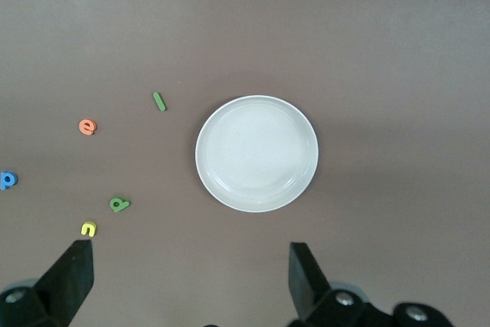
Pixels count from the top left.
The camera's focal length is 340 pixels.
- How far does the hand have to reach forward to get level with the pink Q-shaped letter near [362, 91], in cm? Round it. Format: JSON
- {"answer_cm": null}
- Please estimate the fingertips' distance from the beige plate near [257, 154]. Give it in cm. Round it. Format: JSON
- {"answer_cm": 41}
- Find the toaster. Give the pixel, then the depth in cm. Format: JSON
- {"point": null, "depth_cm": null}
